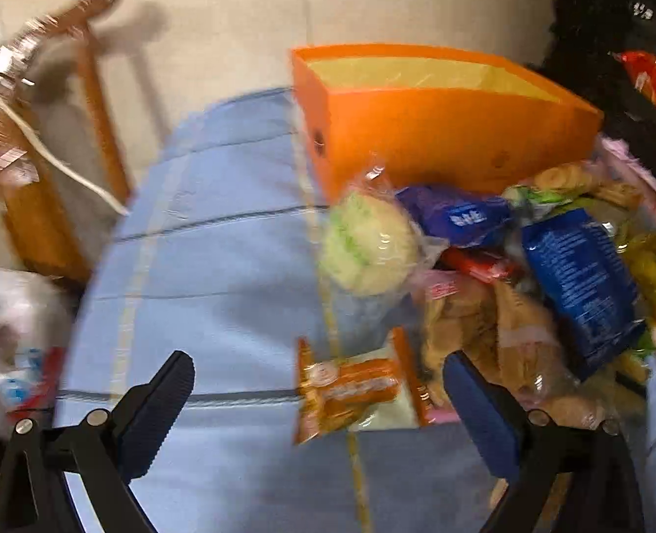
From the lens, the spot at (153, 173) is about 33.3 cm away.
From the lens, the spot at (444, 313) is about 16.3 cm away.
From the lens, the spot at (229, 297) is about 20.5 cm away.
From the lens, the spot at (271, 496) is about 12.2 cm away.
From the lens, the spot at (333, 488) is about 12.4 cm away.
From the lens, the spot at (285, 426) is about 14.7 cm away.
